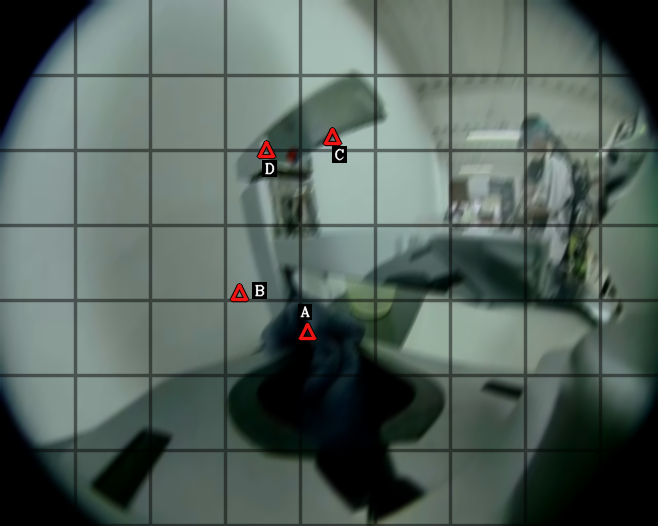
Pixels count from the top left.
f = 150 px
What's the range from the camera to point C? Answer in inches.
2.8

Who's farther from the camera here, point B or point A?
point B

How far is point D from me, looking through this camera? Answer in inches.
2.7

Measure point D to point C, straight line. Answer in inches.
1.5

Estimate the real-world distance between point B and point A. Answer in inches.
3.7

